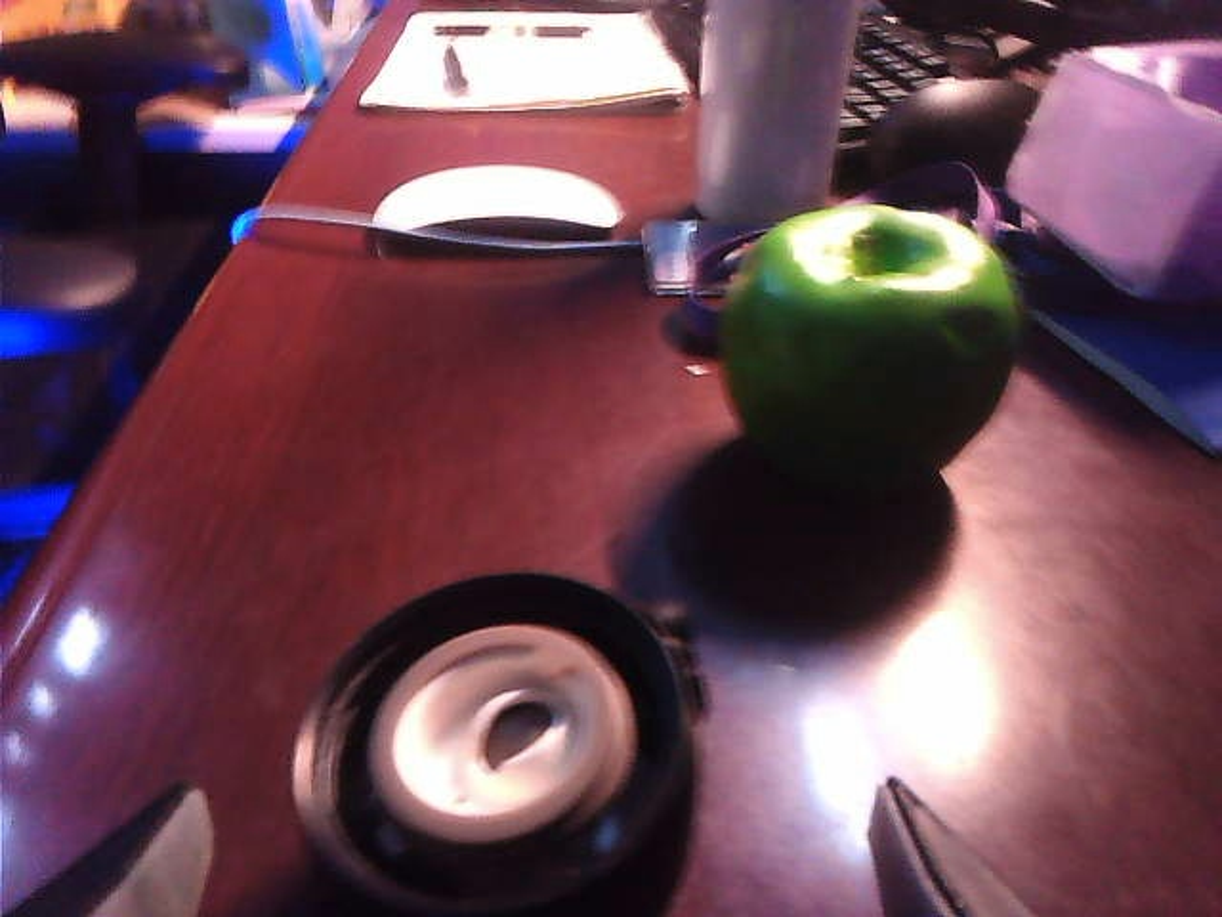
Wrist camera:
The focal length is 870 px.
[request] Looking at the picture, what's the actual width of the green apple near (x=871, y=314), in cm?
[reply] Around 7.4 cm, I'd say.
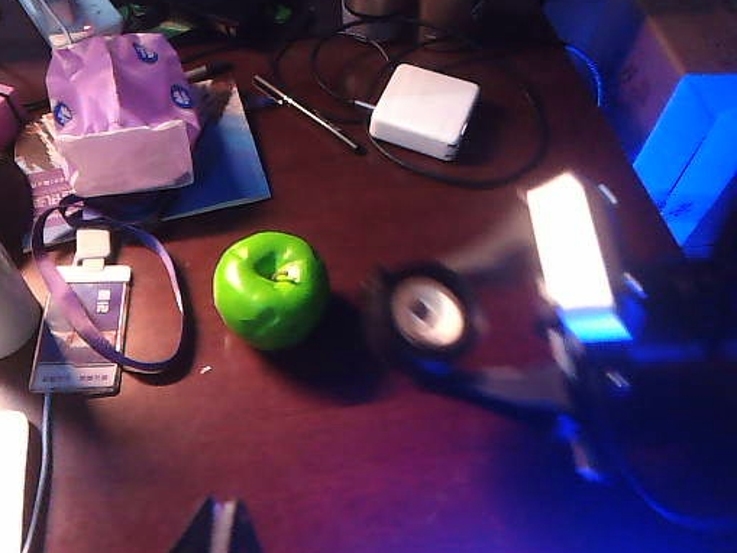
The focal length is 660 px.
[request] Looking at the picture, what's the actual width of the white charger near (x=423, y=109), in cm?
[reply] Around 7.9 cm, I'd say.
